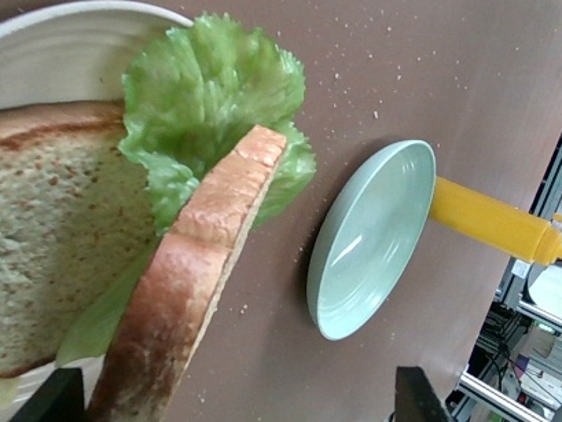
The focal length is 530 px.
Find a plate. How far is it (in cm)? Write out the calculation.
Pixel: (373, 226)
Edges: (320, 331), (416, 141)
Apparent span = sqrt((416 - 320)^2 + (331 - 141)^2) = 213 px
Real span: about 19.2 cm
Depth = focal length * real span / apparent span = 530 * 19.2 / 213 = 47.8 cm
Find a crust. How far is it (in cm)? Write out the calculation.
Pixel: (171, 308)
Edges: (133, 300), (203, 331)
Apparent span = sqrt((203 - 133)^2 + (331 - 300)^2) = 77 px
Real span: about 2.0 cm
Depth = focal length * real span / apparent span = 530 * 2.0 / 77 = 13.8 cm
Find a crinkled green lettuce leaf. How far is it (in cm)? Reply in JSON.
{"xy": [208, 81], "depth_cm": 22.8}
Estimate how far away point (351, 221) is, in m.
0.48
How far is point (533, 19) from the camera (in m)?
0.74
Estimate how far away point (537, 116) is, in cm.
101.6
